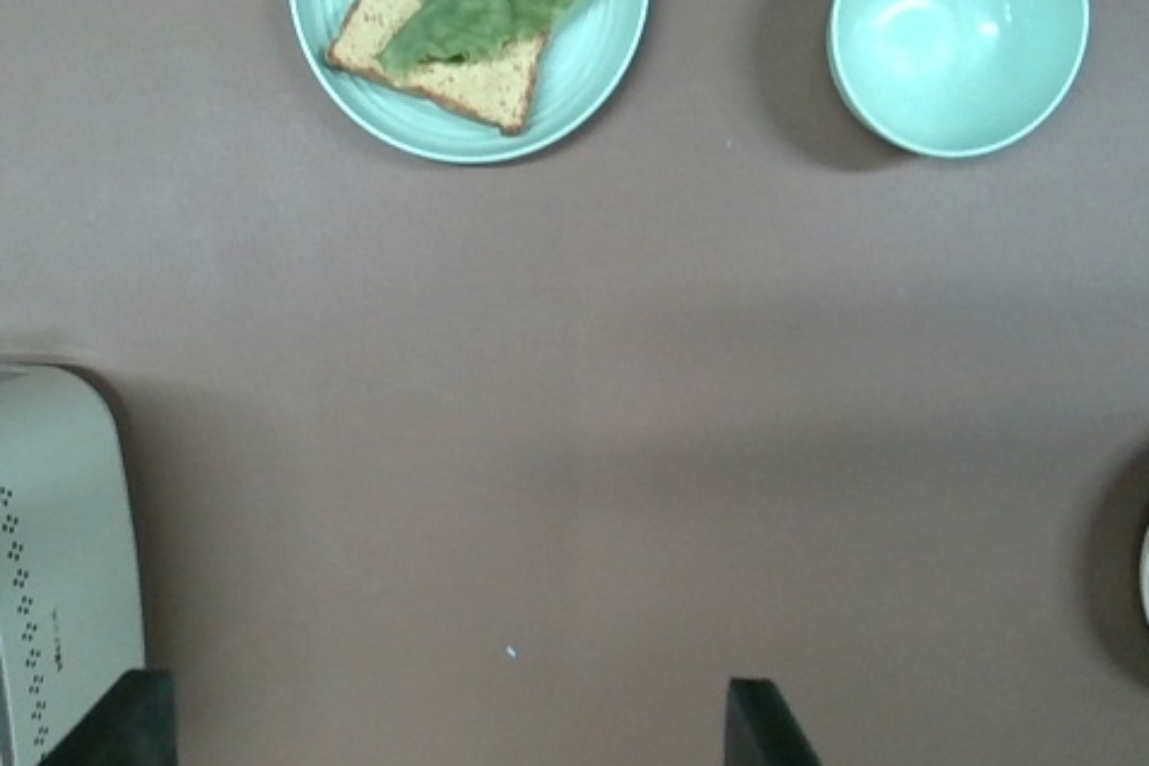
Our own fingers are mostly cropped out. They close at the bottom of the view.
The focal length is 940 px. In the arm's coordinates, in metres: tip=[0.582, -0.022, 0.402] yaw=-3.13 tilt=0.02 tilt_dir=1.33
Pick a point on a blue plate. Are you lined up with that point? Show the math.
Blue plate: pixel (596, 39)
Where the gripper would land: (497, 411)
Offset right in the picture: about 0.060 m
Offset up in the picture: about 0.212 m
Picture right, in the arm's axes = (cos(yaw), sin(yaw)) = (cos(-3.13), sin(-3.13)) = (-1.000, -0.012)
Picture up, in the arm's axes = (-sin(yaw), cos(yaw)) = (0.012, -1.000)
Move = offset right * picture right + offset up * picture up = 0.060 * (-1.000, -0.012) + 0.212 * (0.012, -1.000) = (-0.057, -0.213) m
New position = tip + move = (0.582, -0.022) + (-0.057, -0.213) = (0.525, -0.235) m
Length of the move = sqrt((-0.057)^2 + (-0.213)^2) = 0.220 m
Lined up (within 0.02 m)? 0.220 >= 0.02, so no
